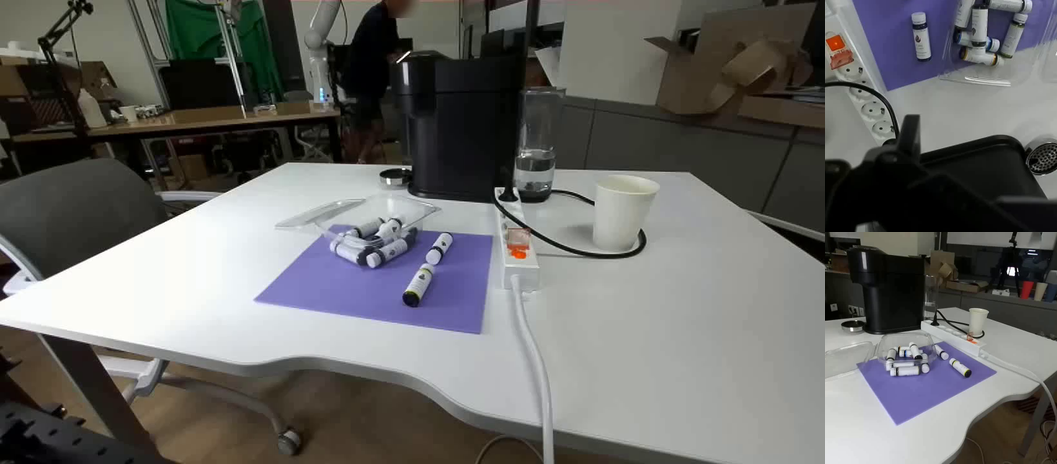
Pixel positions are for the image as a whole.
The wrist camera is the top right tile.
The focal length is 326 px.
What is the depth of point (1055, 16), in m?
0.57
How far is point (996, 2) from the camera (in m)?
0.51
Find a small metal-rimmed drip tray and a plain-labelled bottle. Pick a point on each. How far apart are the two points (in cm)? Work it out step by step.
Small metal-rimmed drip tray: pixel (1045, 156), depth ≈ 72.5 cm
Plain-labelled bottle: pixel (921, 36), depth ≈ 51.7 cm
Gap across the image ≈ 34.8 cm
Depth gap = 72.5 − 51.7 = 20.8 cm
Total distance = √(gap across the image² + depth gap²) = √(34.8² + 20.8²) = 40.5 cm
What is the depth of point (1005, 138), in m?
0.69
